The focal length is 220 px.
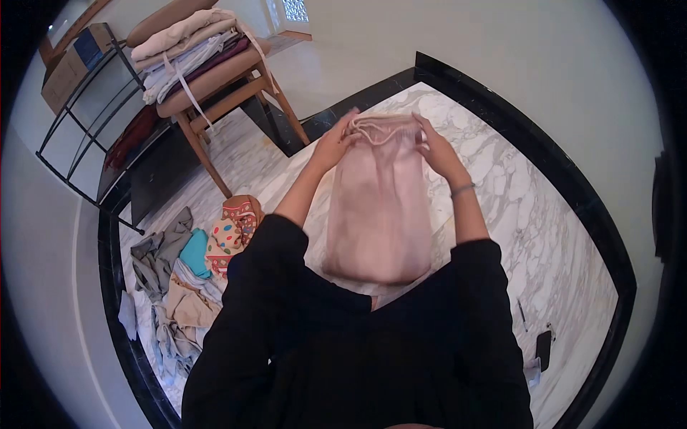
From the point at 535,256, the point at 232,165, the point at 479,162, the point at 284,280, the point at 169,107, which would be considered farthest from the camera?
the point at 232,165

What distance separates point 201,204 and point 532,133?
5.563 ft

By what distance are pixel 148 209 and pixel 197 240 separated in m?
0.488

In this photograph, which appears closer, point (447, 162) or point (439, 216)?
point (447, 162)

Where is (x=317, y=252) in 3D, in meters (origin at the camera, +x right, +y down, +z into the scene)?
(-0.059, 0.143, 0.705)

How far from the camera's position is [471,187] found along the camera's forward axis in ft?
1.170

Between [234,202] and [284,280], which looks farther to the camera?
[234,202]

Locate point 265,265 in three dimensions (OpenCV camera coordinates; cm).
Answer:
(-11.6, 9.4, 34.7)

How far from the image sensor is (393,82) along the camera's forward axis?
107.7 cm

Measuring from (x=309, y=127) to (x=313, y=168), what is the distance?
2.139ft

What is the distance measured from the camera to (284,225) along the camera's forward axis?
0.380m

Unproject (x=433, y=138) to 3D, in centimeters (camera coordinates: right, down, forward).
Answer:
(20.0, -14.3, 40.1)

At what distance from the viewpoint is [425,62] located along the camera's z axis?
3.383 ft

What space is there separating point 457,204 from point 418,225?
169 mm

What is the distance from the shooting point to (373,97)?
100.8cm

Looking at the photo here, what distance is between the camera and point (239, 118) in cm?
107.5

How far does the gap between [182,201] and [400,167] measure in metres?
0.950

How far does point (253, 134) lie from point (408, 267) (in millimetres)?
891

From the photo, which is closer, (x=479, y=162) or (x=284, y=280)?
(x=284, y=280)

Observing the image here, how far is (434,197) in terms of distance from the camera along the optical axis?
0.734m

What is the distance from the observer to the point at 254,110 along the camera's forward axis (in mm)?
1128

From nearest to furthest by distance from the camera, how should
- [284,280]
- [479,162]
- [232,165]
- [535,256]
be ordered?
1. [284,280]
2. [535,256]
3. [479,162]
4. [232,165]

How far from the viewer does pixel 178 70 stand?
0.392 meters
